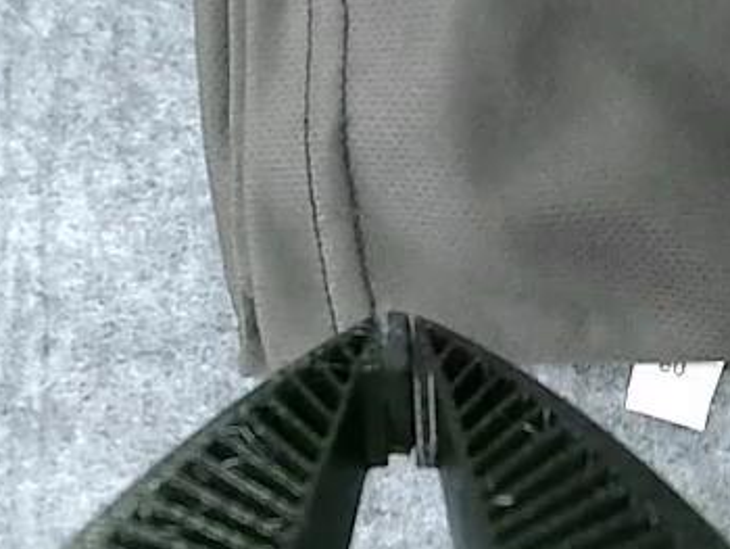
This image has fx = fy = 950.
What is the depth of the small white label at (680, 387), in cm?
16.6
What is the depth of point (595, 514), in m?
0.089
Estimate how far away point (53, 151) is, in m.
0.169
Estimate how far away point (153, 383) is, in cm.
17.2
